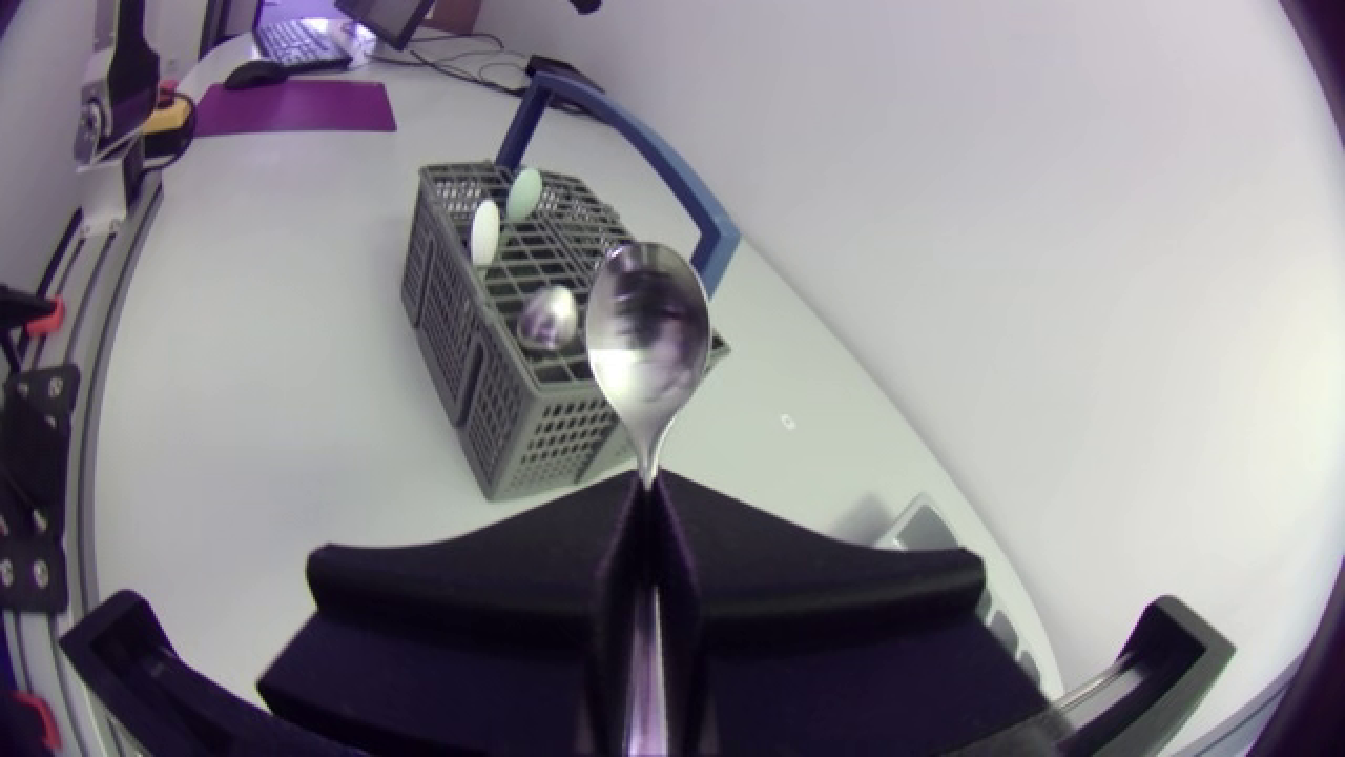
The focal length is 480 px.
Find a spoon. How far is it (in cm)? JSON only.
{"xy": [646, 345], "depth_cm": 10.8}
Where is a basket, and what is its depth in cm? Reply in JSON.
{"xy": [526, 335], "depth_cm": 22.5}
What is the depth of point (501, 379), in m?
0.243
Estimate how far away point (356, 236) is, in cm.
39.1
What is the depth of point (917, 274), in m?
0.615
